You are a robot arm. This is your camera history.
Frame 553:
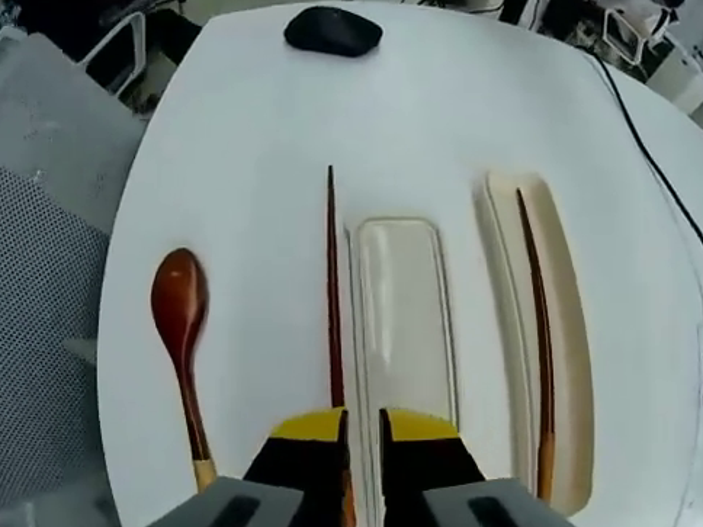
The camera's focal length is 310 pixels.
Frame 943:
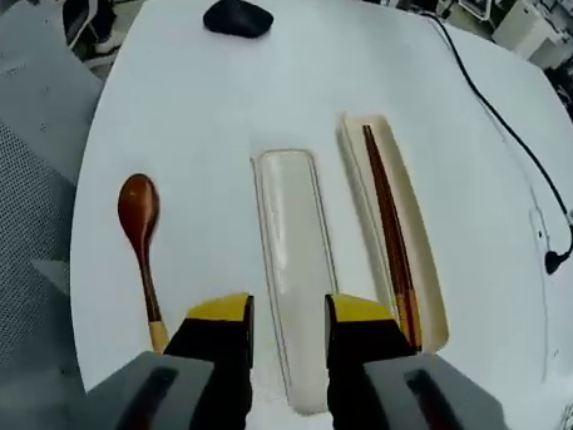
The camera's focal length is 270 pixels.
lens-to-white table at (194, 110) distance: 24.7 cm.
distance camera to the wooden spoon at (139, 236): 19.6 cm.
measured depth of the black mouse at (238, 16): 27.3 cm.
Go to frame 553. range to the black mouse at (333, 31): 23.3 cm.
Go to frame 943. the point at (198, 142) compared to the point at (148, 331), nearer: The point at (148, 331).
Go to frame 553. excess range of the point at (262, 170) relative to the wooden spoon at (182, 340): 4.6 cm.
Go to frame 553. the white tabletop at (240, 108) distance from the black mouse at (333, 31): 12.0 cm.
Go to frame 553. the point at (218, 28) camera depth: 27.7 cm.
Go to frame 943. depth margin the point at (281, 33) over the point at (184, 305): 10.7 cm.
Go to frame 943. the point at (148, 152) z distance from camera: 22.7 cm.
